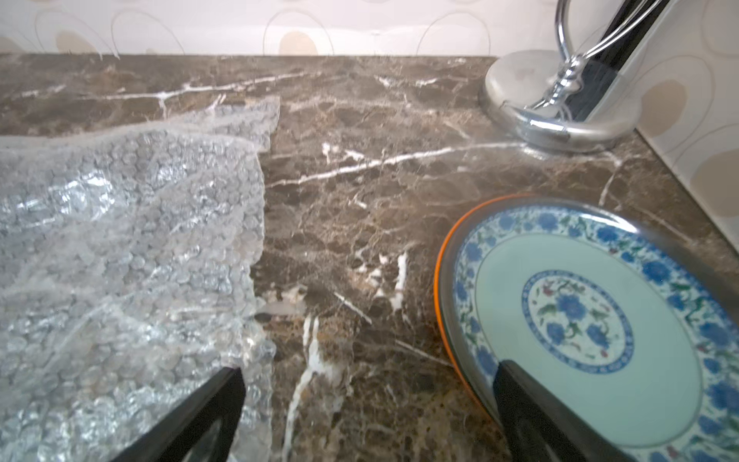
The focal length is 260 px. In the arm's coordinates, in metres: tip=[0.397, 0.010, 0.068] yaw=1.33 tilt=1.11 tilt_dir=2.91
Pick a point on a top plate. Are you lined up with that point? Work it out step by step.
Top plate: pixel (580, 320)
Spot straight below the gripper: (370, 396)
Gap right in the picture ≈ 0.114 m
Gap up in the picture ≈ 0.033 m
Picture right, in the arm's axes = (cos(yaw), sin(yaw)) = (cos(1.33), sin(1.33)) = (0.238, 0.971)
Picture up, in the arm's axes = (-sin(yaw), cos(yaw)) = (-0.971, 0.238)
Move = gap right × picture right + gap up × picture up = 0.114 × (0.238, 0.971) + 0.033 × (-0.971, 0.238) = (-0.005, 0.119) m
New position = tip + move = (0.397, 0.010) + (-0.005, 0.119) = (0.392, 0.129) m
Length of the move = √((-0.005)² + 0.119²) = 0.119 m
Lined up (within 0.02 m)? 0.119 ≥ 0.02, so no
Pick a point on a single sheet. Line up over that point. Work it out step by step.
Single sheet: pixel (120, 239)
Spot straight below the gripper: (370, 396)
Gap right in the picture ≈ -0.187 m
Gap up in the picture ≈ 0.092 m
Picture right, in the arm's axes = (cos(yaw), sin(yaw)) = (cos(1.33), sin(1.33)) = (0.238, 0.971)
Picture up, in the arm's axes = (-sin(yaw), cos(yaw)) = (-0.971, 0.238)
Move = gap right × picture right + gap up × picture up = -0.187 × (0.238, 0.971) + 0.092 × (-0.971, 0.238) = (-0.134, -0.160) m
New position = tip + move = (0.397, 0.010) + (-0.134, -0.160) = (0.263, -0.150) m
Length of the move = √((-0.134)² + (-0.160)²) = 0.209 m
Already lined up (within 0.02 m)? 0.209 ≥ 0.02, so no
